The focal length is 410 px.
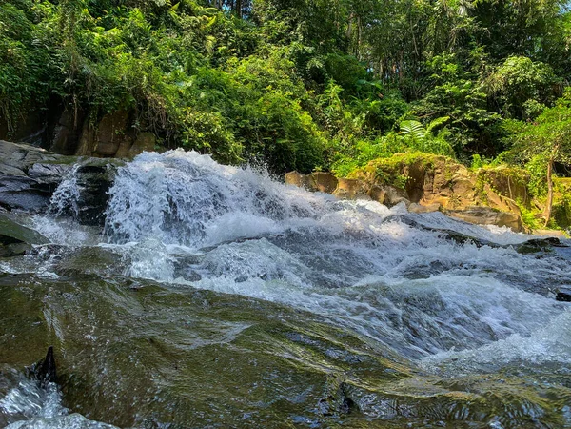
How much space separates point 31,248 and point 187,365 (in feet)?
11.6

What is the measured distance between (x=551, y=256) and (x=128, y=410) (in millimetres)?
7443

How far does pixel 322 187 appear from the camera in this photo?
12.5 metres

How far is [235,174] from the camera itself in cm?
885

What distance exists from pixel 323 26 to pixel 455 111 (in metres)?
8.06

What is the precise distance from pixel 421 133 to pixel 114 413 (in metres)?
16.9

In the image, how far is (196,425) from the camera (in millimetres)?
1516

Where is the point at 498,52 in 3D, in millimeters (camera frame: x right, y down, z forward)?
(11690, -8866, 22578)

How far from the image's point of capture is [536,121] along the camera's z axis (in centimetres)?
1662

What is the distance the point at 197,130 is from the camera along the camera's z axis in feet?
37.3

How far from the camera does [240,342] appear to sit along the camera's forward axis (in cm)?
232

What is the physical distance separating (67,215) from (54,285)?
4171 mm

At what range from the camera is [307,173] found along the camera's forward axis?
14.8m

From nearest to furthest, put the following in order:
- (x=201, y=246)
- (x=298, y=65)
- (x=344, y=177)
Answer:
1. (x=201, y=246)
2. (x=344, y=177)
3. (x=298, y=65)

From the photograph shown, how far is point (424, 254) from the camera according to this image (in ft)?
22.0

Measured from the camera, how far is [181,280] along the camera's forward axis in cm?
418

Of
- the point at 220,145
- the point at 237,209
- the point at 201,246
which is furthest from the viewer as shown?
the point at 220,145

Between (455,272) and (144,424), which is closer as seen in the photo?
(144,424)

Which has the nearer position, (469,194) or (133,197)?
(133,197)

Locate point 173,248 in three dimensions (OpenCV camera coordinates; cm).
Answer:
(-164, 50, 603)

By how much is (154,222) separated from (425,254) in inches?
183

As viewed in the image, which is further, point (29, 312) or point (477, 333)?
point (477, 333)

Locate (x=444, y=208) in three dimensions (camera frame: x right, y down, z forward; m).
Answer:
(4.89, -0.19, 12.60)
